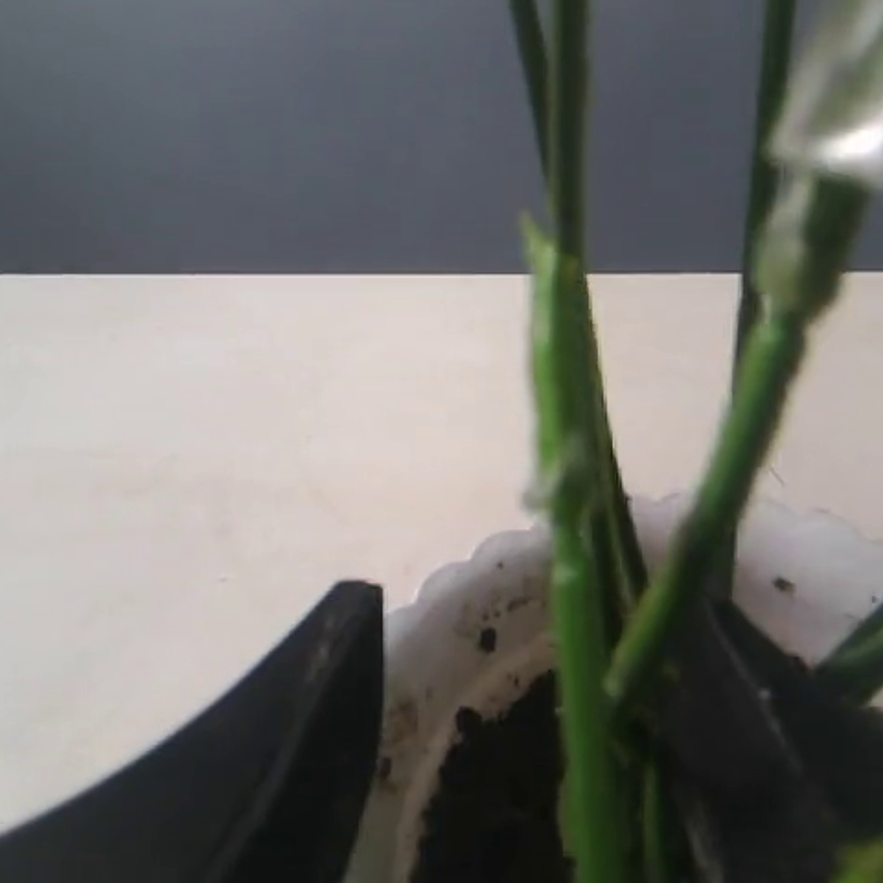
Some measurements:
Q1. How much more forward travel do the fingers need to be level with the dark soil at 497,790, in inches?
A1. Around 1.4 inches to go.

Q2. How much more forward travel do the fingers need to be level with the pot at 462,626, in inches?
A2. Around 2.2 inches to go.

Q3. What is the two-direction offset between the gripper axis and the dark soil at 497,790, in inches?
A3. The gripper should go 0.2 inches to the left and 2.3 inches down.

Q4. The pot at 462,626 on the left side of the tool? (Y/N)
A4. Y.

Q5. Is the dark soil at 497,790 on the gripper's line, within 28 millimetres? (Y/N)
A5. N.

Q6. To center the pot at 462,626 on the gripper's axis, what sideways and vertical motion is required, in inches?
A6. To line the gripper up with the pot at 462,626 in its own frame, it should move 0.5 inches to the left and 1.4 inches down.

